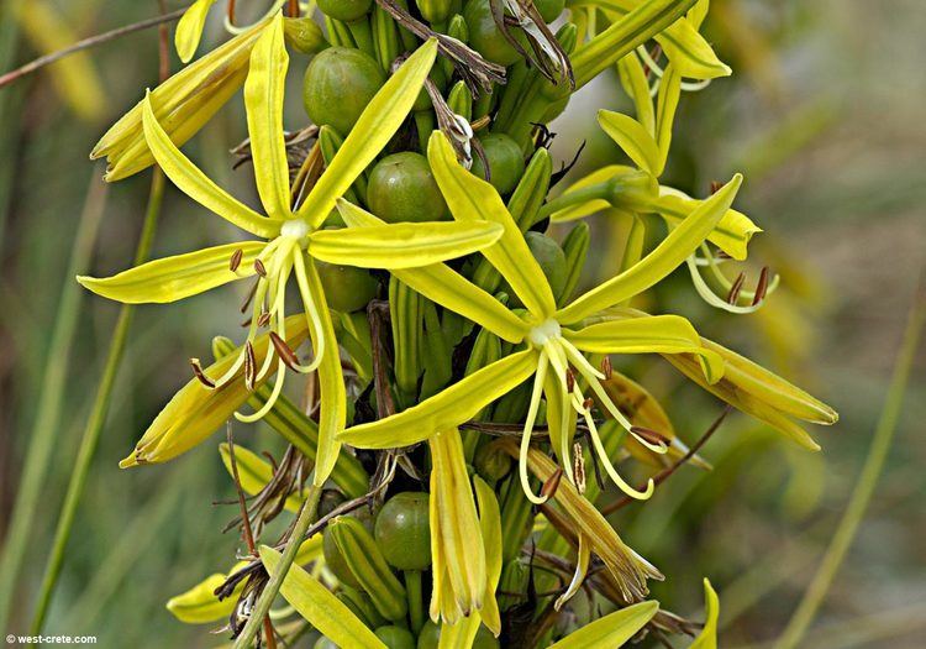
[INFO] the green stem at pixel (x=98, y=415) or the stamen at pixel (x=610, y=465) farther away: the green stem
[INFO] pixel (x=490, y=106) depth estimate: 23.5 centimeters
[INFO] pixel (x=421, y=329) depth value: 22.9 centimeters
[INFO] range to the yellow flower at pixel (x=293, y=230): 22.2 centimeters
